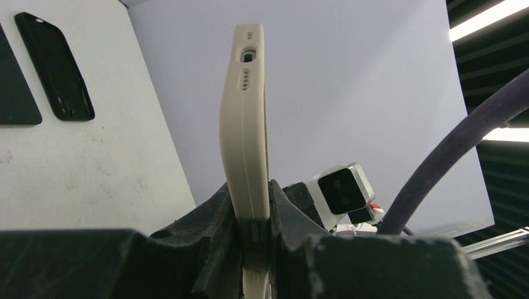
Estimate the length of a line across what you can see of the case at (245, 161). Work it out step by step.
Actual size ≈ 1.2 cm
Endpoints: (223, 162), (267, 161)
Apparent size = √((267 − 223)² + (162 − 161)²) = 44 px
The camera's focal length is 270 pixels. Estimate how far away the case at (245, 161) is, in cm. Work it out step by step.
Depth = focal length × actual size / apparent size = 270 × 1.2 / 44 = 7.4 cm
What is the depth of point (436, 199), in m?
0.90
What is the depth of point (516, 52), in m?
1.87
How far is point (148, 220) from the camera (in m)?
0.51
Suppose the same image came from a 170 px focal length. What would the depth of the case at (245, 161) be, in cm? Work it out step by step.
Depth = focal length × actual size / apparent size = 170 × 1.2 / 44 = 4.6 cm
